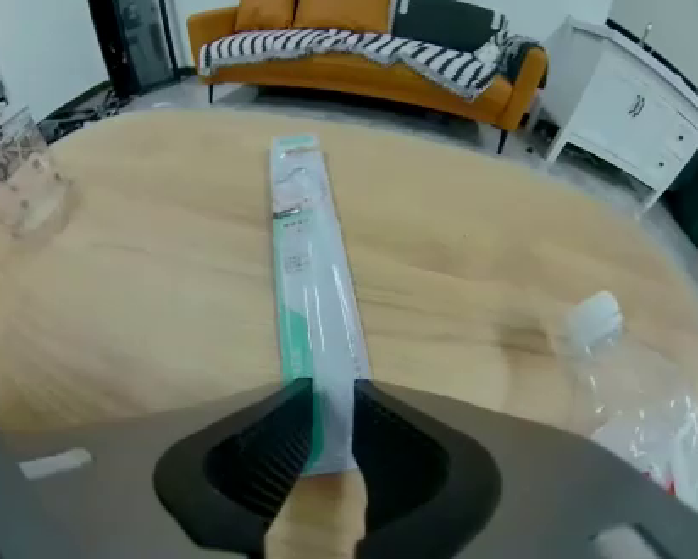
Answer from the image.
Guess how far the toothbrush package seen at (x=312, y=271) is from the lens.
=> 14.6 cm
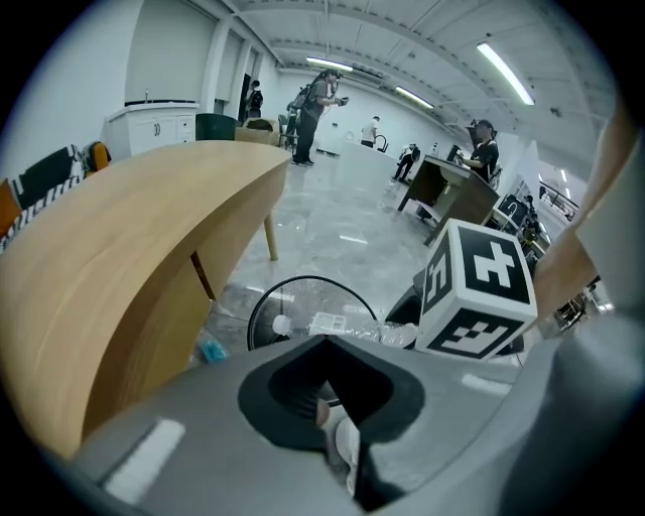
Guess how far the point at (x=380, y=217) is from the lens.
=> 142.1 cm
